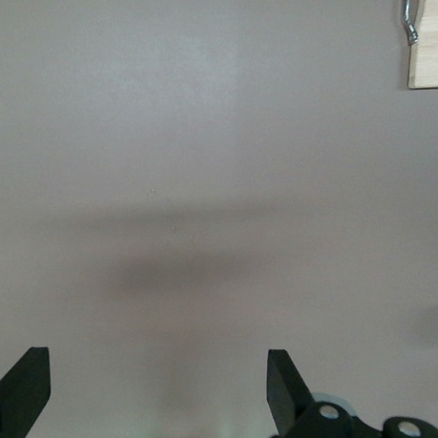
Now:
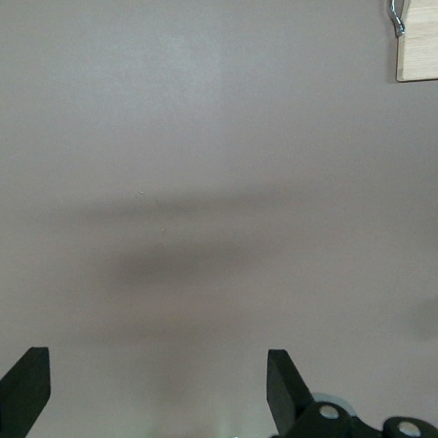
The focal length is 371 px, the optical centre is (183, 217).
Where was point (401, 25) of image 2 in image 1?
[414, 33]
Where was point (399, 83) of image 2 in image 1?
[410, 90]
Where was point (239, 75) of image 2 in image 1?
[254, 78]
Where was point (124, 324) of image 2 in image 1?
[130, 323]
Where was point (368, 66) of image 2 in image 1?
[381, 72]
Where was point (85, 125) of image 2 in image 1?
[99, 122]
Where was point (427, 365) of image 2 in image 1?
[432, 372]
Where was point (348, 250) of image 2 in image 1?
[356, 254]
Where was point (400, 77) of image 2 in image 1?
[411, 84]
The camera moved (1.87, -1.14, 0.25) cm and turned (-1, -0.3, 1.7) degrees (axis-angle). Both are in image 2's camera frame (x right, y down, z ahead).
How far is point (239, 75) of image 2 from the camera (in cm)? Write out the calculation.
Match in image 1: (254, 78)
Lens distortion: small
Corrected for the turn = (254, 78) rotated by (1, 0.3, -1.7) degrees = (252, 68)
Shift in x = 252 - 239 = 13 px
Pixels from centre = 252 - 183 = 69 px
Depth = (focal length * move right - pixels from centre * move ahead) / shift = (371 * 1.87 - 69 * 0.25) / 13 = (693.77 - 17.25) / 13 = 676.52 / 13 = 52.0 cm
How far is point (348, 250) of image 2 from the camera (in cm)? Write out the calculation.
Match in image 1: (356, 254)
Lens distortion: small
Corrected for the turn = (356, 254) rotated by (1, 0.3, -1.7) degrees = (359, 242)
Shift in x = 359 - 348 = 11 px
Pixels from centre = 359 - 183 = 176 px
Depth = (focal length * move right - pixels from centre * move ahead) / shift = (371 * 1.87 - 176 * 0.25) / 11 = (693.77 - 44) / 11 = 649.77 / 11 = 59.1 cm
